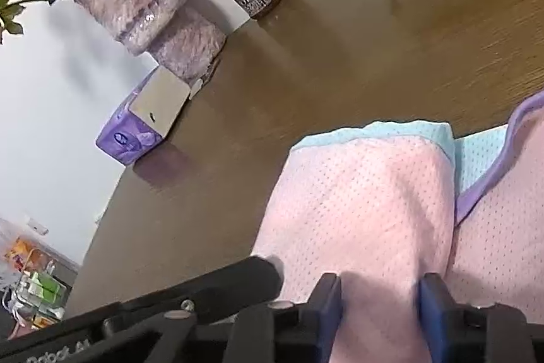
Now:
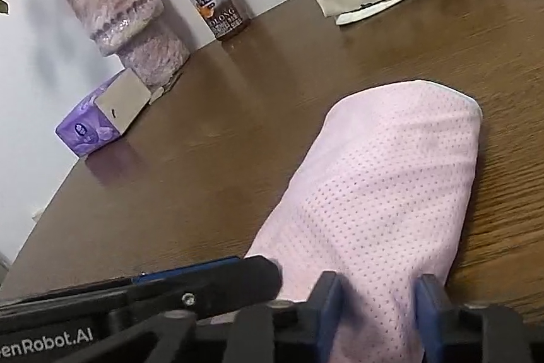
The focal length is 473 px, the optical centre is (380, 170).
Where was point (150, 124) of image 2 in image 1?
[195, 119]
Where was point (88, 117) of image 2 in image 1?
[126, 125]
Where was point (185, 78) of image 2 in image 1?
[224, 64]
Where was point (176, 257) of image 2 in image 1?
hidden
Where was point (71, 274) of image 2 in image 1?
hidden
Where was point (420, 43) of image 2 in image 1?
[483, 3]
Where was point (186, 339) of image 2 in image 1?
on the gripper
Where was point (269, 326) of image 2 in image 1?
on the gripper
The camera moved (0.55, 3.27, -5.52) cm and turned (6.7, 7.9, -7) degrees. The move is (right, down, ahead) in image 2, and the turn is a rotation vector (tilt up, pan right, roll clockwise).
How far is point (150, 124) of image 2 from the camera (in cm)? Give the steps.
Match in image 1: (195, 119)
Lens distortion: too large to triangulate
Depth ≈ 58.0 cm
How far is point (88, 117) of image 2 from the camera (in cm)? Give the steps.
Match in image 1: (126, 125)
Lens distortion: too large to triangulate
Depth ≈ 58.5 cm
